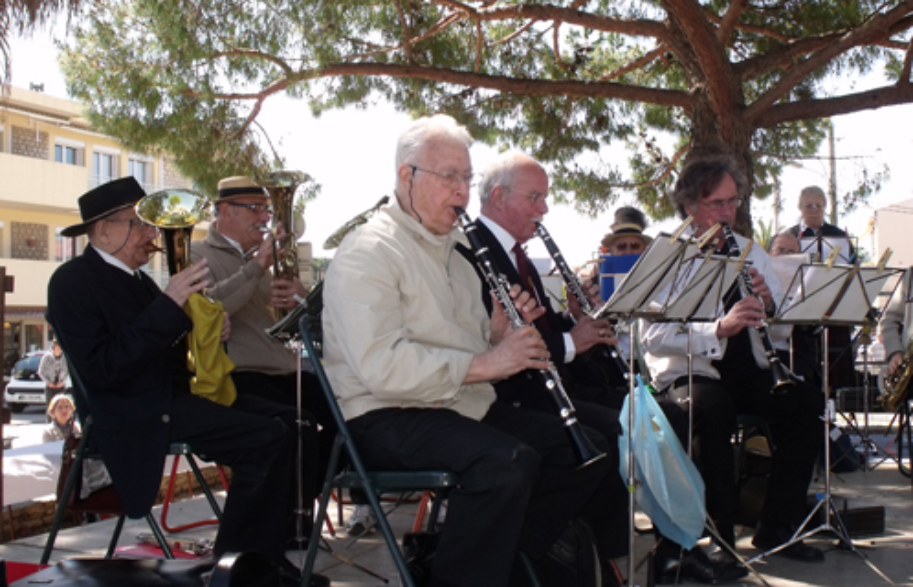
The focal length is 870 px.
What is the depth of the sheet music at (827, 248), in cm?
597.3
